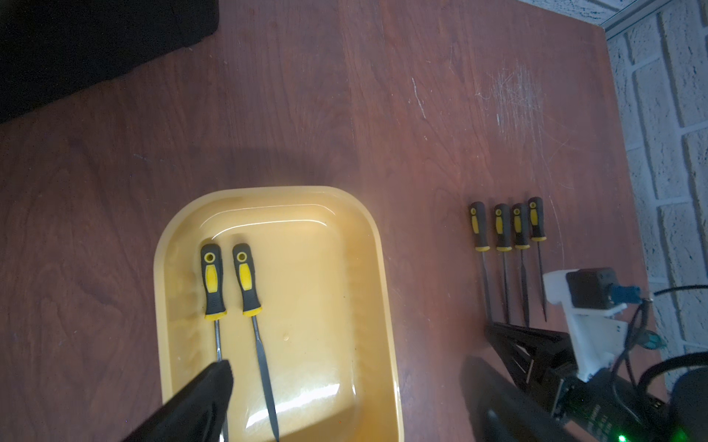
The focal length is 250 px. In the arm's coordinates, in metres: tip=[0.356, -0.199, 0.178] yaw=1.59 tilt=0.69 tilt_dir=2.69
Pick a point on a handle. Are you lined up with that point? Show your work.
Handle: at (242, 249)
Where the gripper would land if lowered vertically: (291, 304)
Gap right in the image ~ -0.047 m
Gap up in the image ~ 0.050 m
Image right, in the arm's axes = (cos(yaw), sin(yaw)) = (cos(1.59), sin(1.59)) = (-0.019, 1.000)
Image up, in the arm's axes = (-sin(yaw), cos(yaw)) = (-1.000, -0.019)
Move = gap right * image right + gap up * image up = -0.047 * (-0.019, 1.000) + 0.050 * (-1.000, -0.019) = (-0.049, -0.048) m
Target = tip + move = (0.356, -0.199) + (-0.049, -0.048) = (0.307, -0.247) m
Distance to move = sqrt((-0.049)**2 + (-0.048)**2) = 0.069 m
Lined up (within 0.02 m)? 0.069 >= 0.02, so no
